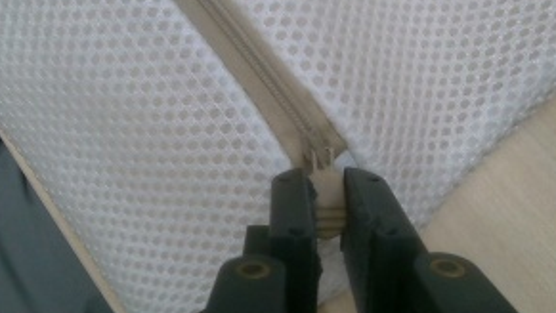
whats closer to the camera the spot at column 394, row 233 or the spot at column 488, row 88
Answer in a sentence. -> The nearer to the camera, of the spot at column 394, row 233 and the spot at column 488, row 88, is the spot at column 394, row 233.
Is it the case that the spot at column 314, row 39 is closer to the camera than the spot at column 18, row 182? -> Yes.
The spot at column 138, row 88 is how far from the camera? Answer in a sentence. -> Seen from the camera, the spot at column 138, row 88 lies at a depth of 12.3 centimetres.
Is the spot at column 383, row 312 nearer than 10 centimetres to the camera or not? -> Yes.
distance camera the spot at column 65, row 256
Answer in a sentence. -> Along the camera's viewing axis, the spot at column 65, row 256 is 20.1 centimetres out.
what is distance between the spot at column 138, row 88 and the spot at column 394, row 233
Answer in a sentence. -> Measured in 3D, the distance from the spot at column 138, row 88 to the spot at column 394, row 233 is 8.7 centimetres.
